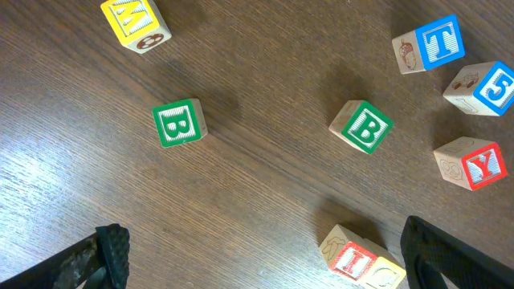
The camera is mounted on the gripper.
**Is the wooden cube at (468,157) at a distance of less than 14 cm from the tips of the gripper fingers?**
nope

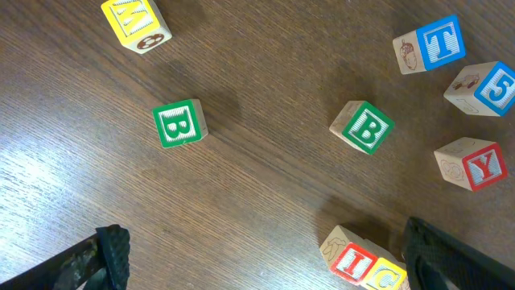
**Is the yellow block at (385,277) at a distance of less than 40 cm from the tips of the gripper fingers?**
yep

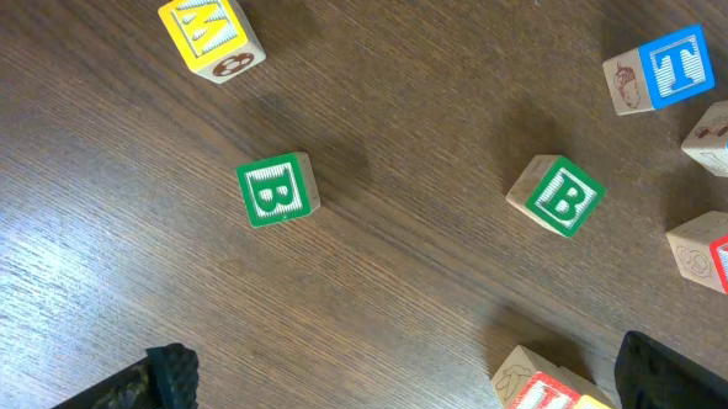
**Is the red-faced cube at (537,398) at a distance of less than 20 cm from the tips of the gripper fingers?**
yep

